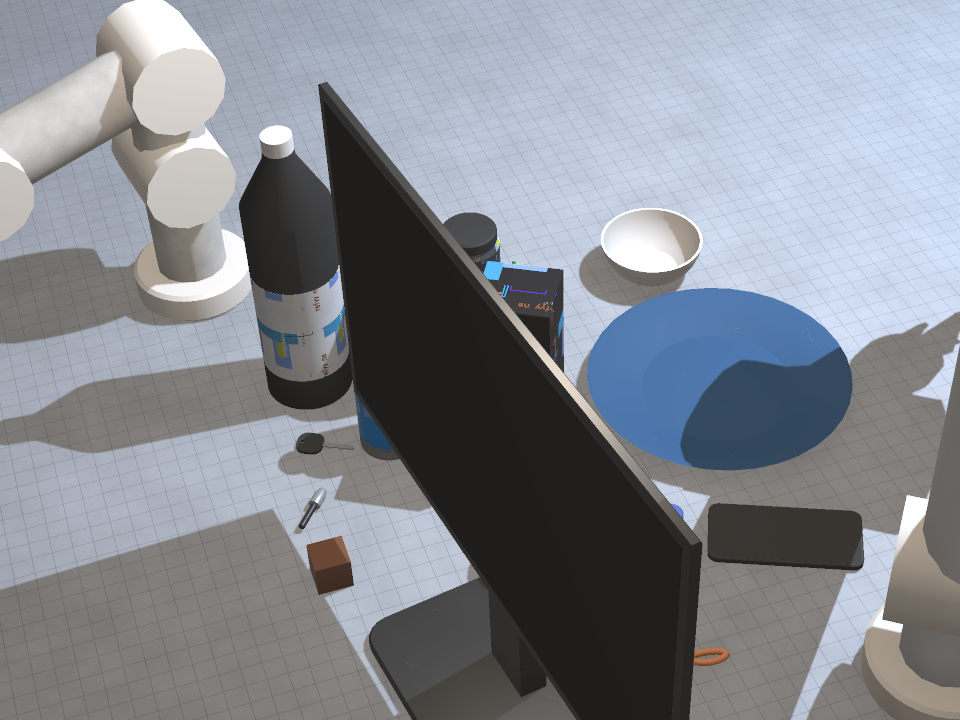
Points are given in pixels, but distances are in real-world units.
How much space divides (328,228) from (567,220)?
1.363 ft

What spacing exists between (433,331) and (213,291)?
59.1 centimetres

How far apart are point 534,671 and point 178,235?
64.0 cm

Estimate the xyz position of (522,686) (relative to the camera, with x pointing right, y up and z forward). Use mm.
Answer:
(36, -279, 1525)

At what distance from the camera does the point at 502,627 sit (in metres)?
1.51

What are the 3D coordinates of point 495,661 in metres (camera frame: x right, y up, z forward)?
(0.014, -0.264, 1.563)

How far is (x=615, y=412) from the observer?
5.814 feet

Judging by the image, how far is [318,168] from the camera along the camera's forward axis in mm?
2110

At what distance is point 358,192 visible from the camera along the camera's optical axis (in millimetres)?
1420

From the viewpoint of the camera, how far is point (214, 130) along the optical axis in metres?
2.17

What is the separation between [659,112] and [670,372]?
462 millimetres

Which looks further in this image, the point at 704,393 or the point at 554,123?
the point at 554,123

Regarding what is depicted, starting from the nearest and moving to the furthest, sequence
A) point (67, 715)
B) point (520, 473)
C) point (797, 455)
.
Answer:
point (520, 473), point (67, 715), point (797, 455)

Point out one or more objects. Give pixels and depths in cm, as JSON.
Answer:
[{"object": "block", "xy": [330, 565], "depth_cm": 161.9}, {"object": "bottle", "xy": [295, 277], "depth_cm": 169.4}]

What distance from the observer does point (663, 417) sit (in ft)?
5.85

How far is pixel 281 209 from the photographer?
1.65 m

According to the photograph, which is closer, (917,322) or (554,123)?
(917,322)

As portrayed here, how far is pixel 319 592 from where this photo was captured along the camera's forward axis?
64.40 inches
